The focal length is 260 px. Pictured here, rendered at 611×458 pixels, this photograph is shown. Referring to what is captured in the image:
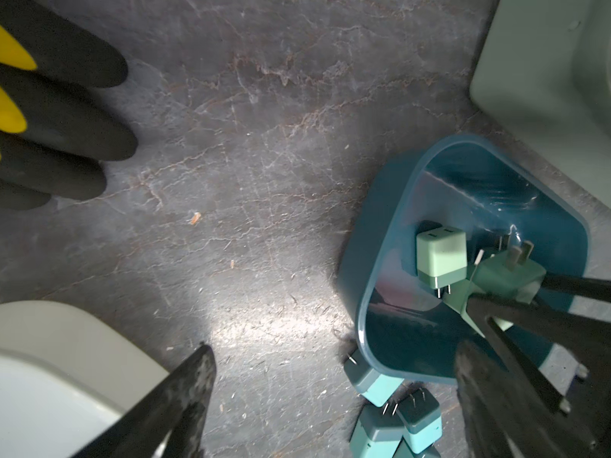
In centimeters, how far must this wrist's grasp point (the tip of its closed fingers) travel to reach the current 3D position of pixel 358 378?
14.9

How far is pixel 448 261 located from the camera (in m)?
0.22

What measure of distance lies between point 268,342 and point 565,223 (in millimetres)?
288

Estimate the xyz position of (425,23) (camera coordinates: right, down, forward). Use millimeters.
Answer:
(98, -156, 194)

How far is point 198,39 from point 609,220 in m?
0.55

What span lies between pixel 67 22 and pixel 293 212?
14.4 cm

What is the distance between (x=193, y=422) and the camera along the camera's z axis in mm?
90

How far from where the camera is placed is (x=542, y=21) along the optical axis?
15.5cm

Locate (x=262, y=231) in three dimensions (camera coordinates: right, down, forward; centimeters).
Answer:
(-3.0, 0.2, 19.4)

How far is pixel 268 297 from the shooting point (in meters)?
0.21

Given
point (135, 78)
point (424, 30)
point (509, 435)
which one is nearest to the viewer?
point (509, 435)

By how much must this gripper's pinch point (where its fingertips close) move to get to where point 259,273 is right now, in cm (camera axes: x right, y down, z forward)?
(-4.4, -1.7, 10.5)

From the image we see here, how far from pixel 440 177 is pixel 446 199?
0.02m

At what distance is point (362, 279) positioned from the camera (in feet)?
0.52

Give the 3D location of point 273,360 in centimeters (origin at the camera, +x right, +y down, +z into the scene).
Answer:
(-2.5, 10.2, 22.0)

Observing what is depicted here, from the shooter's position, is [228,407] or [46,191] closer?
[46,191]

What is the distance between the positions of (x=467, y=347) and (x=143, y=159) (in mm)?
191

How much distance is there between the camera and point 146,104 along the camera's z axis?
6.28 inches

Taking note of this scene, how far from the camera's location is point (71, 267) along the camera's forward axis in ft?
0.55

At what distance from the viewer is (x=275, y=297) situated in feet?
0.68

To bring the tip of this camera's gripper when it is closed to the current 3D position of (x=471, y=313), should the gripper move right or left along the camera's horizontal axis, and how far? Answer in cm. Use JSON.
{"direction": "right", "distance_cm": 11.3}

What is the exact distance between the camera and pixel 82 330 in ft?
0.50

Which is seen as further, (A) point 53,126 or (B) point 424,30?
(B) point 424,30

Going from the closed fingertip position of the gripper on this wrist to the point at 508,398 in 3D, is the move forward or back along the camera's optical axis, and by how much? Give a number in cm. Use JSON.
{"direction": "back", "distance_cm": 3.1}

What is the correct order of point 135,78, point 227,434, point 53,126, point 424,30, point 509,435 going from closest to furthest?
point 509,435 → point 53,126 → point 135,78 → point 424,30 → point 227,434

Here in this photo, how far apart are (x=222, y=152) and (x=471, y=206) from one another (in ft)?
0.78

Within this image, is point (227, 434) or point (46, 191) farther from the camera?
point (227, 434)
